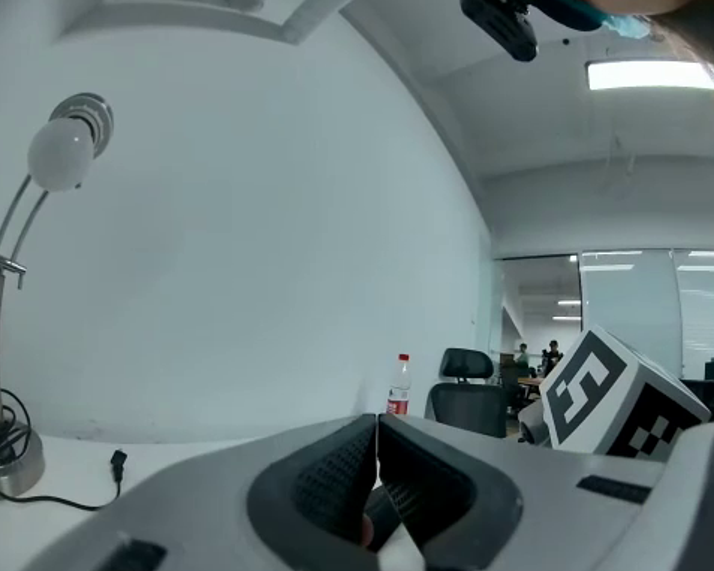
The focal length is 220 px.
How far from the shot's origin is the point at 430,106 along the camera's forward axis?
161.9 cm

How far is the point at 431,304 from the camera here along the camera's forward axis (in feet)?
3.501

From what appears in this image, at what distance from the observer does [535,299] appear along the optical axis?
11.438 feet

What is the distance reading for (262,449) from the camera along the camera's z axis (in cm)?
6.2

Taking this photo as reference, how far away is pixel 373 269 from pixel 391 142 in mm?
592

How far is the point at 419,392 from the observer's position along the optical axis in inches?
37.48

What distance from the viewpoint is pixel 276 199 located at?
515 millimetres

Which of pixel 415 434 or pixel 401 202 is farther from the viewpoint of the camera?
pixel 401 202

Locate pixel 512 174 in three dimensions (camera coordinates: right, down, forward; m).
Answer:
(1.966, -1.487, 2.403)

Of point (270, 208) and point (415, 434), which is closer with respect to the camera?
point (415, 434)

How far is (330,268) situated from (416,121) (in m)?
1.085

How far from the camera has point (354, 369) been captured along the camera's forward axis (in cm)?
66.3

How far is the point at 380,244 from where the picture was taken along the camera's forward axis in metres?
0.798

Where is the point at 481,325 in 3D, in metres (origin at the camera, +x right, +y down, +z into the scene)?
(1.103, 0.343, 1.815)

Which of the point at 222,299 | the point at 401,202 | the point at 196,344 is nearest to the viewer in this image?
the point at 196,344

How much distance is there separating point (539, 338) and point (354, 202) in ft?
14.962

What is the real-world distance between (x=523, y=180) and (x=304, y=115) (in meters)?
2.945

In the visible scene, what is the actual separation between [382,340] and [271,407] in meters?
0.431

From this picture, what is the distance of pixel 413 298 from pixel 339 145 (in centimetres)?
64.6

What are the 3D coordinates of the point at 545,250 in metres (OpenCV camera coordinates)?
(2.073, -0.433, 2.031)

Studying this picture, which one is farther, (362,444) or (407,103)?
(407,103)

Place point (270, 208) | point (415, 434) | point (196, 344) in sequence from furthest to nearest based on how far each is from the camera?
point (270, 208) > point (196, 344) > point (415, 434)

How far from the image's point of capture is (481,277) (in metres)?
1.845
